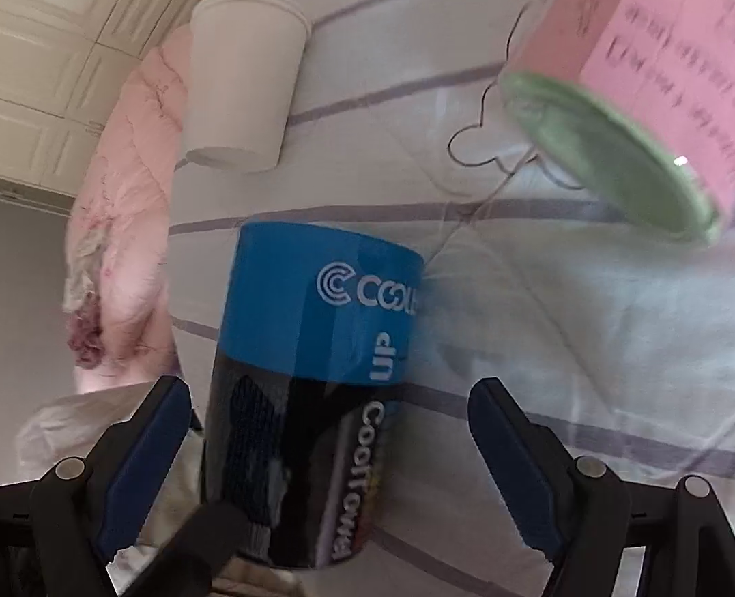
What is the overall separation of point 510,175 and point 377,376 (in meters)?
0.08

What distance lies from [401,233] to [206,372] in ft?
0.50

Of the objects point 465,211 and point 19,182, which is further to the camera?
point 19,182

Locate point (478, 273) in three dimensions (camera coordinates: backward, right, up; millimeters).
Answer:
(-140, 38, 8)

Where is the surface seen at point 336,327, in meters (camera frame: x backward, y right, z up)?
(-0.115, -0.008, -0.008)

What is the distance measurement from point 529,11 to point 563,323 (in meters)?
0.12

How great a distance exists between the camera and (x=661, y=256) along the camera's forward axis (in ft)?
0.33

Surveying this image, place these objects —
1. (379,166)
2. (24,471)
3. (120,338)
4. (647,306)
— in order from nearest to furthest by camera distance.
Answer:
(647,306) → (379,166) → (24,471) → (120,338)

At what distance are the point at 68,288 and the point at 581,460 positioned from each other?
127.5 cm

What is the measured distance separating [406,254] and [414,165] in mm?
53

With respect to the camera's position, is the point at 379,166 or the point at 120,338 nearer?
the point at 379,166

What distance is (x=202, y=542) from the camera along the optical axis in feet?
0.32

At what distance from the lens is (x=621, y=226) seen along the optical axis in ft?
0.36

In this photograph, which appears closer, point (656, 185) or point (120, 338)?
point (656, 185)

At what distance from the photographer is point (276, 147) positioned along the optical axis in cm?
21.3

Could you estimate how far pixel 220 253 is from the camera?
9.86 inches

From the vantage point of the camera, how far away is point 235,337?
0.12 meters

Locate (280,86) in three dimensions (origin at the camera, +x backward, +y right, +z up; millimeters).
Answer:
(-203, -45, 114)

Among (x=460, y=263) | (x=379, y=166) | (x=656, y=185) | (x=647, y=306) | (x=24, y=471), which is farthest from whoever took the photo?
(x=24, y=471)

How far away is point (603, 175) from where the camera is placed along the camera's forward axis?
3.63 inches

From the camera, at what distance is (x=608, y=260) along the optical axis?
0.11 metres

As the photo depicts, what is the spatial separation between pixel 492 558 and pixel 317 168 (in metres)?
0.19

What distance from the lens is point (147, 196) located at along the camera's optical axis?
2.678 feet
